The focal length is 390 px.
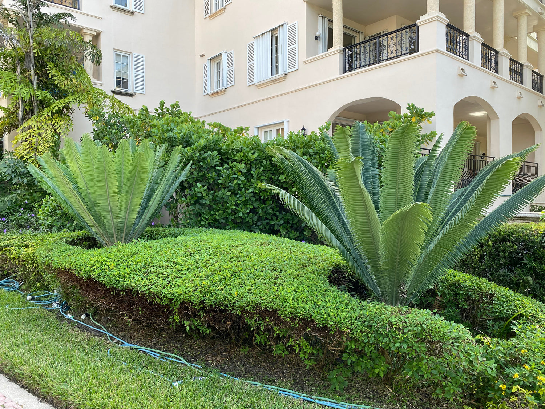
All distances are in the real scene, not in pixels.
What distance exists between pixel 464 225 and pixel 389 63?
27.1 ft

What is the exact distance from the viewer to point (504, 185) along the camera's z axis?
2.93 metres

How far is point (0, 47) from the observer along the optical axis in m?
10.3

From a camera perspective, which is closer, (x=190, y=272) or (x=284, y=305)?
(x=284, y=305)

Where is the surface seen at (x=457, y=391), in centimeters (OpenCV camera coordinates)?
(111, 112, 236)

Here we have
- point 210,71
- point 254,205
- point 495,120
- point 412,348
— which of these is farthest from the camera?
point 210,71

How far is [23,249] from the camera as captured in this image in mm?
5121

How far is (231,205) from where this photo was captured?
6285 mm

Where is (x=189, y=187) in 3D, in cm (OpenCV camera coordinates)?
(-134, -28, 636)

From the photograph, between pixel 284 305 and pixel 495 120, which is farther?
pixel 495 120

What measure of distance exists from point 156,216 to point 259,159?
6.56 ft

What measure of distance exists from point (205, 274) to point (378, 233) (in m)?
1.49

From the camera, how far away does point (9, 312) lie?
4234mm

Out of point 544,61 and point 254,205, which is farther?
point 544,61

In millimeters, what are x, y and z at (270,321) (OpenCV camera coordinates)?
(-12, 845, 2830)

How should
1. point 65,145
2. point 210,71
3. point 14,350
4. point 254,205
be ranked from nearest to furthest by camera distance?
point 14,350 < point 65,145 < point 254,205 < point 210,71

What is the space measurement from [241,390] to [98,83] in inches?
512

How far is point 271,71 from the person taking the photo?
43.4ft

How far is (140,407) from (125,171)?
303 centimetres

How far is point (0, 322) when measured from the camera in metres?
3.92

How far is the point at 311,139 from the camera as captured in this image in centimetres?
682

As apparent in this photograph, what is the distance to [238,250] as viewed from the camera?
404cm

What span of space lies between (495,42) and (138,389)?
12932 millimetres
